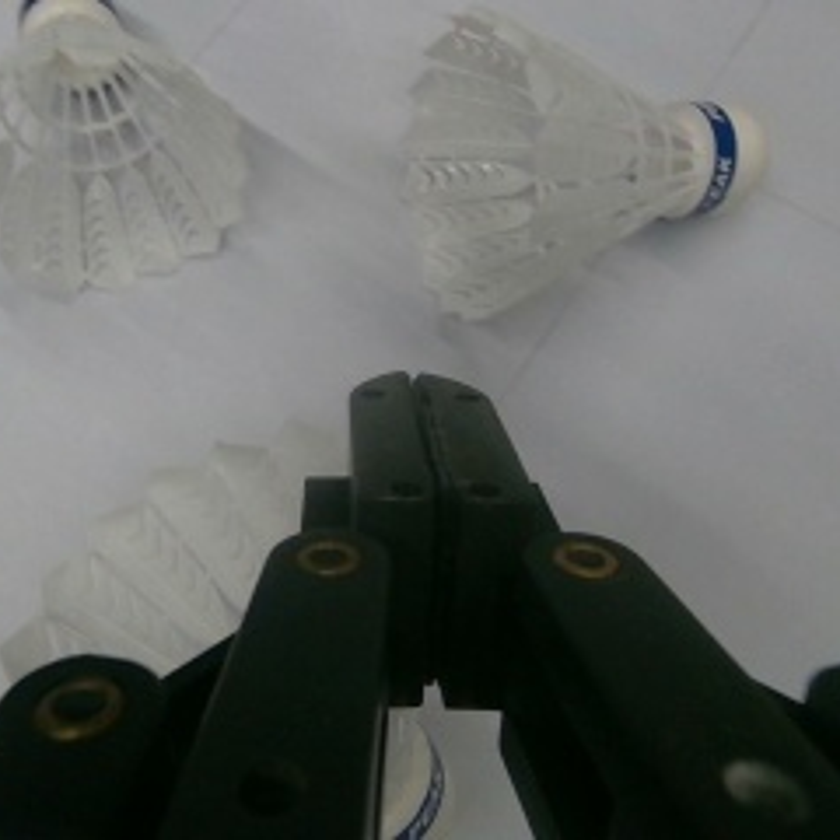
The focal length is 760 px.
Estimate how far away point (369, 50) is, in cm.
20.4
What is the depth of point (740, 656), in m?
0.161
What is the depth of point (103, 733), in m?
0.055
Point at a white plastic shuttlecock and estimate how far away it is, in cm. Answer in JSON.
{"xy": [551, 159], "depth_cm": 13.3}
